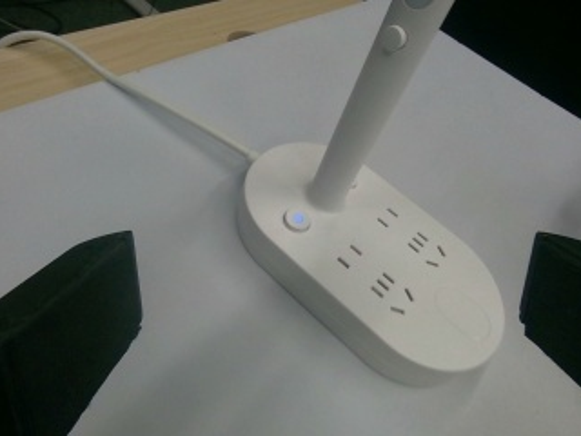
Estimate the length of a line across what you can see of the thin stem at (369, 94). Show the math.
True span ~ 2.1 cm
Endpoints: (355, 86), (394, 108)
Apparent span = sqrt((394 - 355)**2 + (108 - 86)**2) = 45 px
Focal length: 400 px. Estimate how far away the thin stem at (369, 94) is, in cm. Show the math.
Distance from the camera = focal length * true span / apparent span = 400 * 2.1 / 45 = 18.7 cm
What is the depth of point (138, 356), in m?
0.19
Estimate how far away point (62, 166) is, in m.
0.25
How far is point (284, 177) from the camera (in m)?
0.25
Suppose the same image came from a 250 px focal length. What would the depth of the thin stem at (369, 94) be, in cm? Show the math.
Distance from the camera = focal length * true span / apparent span = 250 * 2.1 / 45 = 11.7 cm
